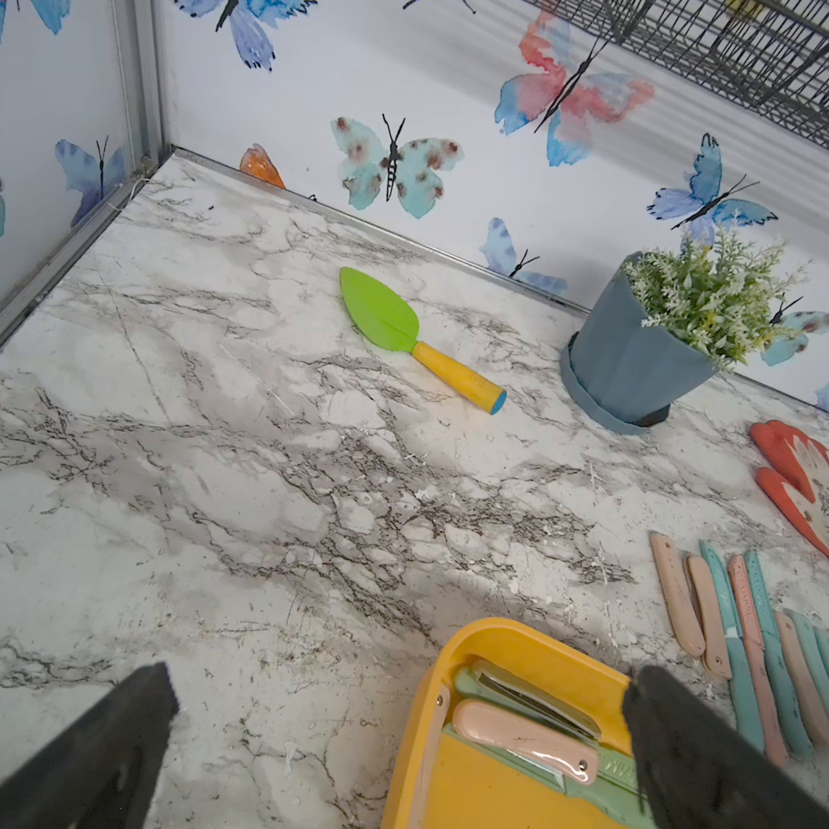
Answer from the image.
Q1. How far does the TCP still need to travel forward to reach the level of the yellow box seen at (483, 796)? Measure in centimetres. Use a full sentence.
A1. The yellow box seen at (483, 796) lies ahead of the gripper tips, along the gripper axis, by 9.5 cm.

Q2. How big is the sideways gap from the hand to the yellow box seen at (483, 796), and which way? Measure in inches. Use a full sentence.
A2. The left/right displacement of the yellow box seen at (483, 796) relative to the tool tip is 2.2 in to the right.

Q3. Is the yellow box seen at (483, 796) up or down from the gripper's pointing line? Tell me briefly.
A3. You'd move down.

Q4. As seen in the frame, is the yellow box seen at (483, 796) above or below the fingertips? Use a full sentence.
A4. In the frame, the yellow box seen at (483, 796) is below the fingertips.

